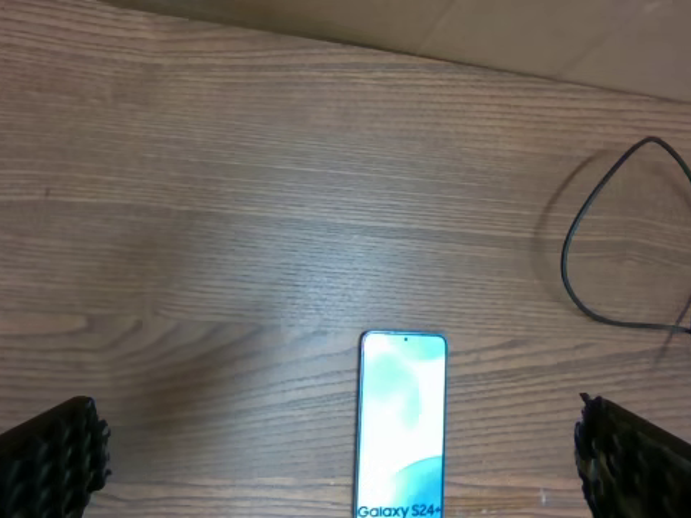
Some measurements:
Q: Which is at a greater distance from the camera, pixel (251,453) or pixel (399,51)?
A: Pixel (399,51).
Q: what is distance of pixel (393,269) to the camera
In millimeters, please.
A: 409 millimetres.
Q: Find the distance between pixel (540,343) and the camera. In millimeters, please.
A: 435 millimetres.
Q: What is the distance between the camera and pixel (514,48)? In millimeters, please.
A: 425 millimetres.
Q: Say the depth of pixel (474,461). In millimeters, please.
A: 408 millimetres.
